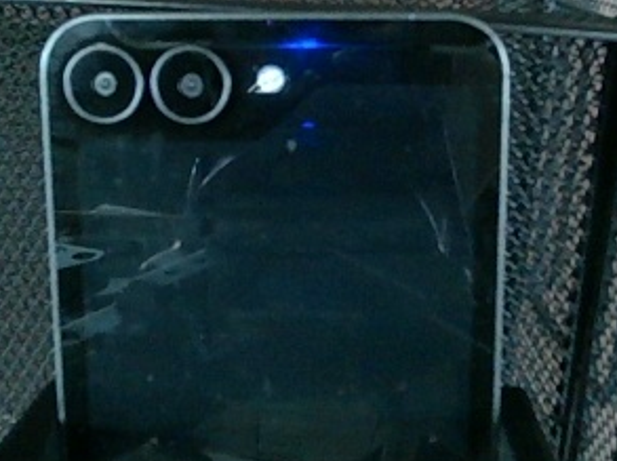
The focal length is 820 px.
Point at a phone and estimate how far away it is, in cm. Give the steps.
Location: (279, 186)
Opposite edges: (51, 258), (502, 258)
Apparent span = 502 − 51 = 451 px
Real span ≈ 7.6 cm
Depth = focal length × real span / apparent span = 820 × 7.6 / 451 = 13.8 cm
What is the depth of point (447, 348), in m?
0.14
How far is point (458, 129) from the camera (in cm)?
13.5
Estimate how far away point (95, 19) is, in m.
0.13
